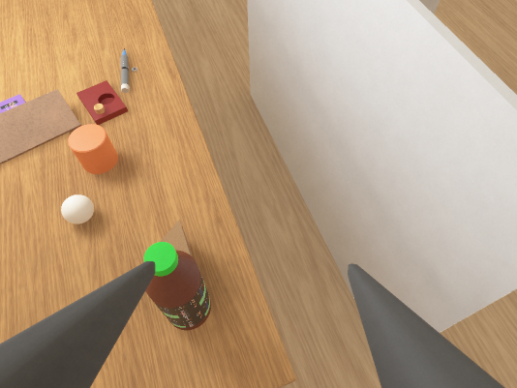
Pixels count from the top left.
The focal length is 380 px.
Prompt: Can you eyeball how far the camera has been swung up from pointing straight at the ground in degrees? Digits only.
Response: 31

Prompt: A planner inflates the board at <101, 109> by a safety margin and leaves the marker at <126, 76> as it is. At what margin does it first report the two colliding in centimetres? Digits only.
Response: 1.1

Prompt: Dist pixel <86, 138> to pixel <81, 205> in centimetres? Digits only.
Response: 10.8

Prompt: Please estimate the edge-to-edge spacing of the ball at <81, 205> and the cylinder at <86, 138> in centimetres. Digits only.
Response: 5.5

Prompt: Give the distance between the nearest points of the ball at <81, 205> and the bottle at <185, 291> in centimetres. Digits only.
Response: 17.1

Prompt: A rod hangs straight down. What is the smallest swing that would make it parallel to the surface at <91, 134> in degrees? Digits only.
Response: 90

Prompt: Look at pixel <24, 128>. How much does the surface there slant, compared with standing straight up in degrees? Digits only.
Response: 63

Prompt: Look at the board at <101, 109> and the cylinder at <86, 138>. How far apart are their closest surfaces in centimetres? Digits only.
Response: 5.3

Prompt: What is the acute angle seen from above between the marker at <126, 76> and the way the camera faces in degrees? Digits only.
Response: 11

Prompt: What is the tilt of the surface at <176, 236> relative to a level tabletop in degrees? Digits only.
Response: 49

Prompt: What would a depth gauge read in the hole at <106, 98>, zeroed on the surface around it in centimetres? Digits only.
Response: 1.1

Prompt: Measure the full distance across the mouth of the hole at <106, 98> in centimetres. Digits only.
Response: 2.9

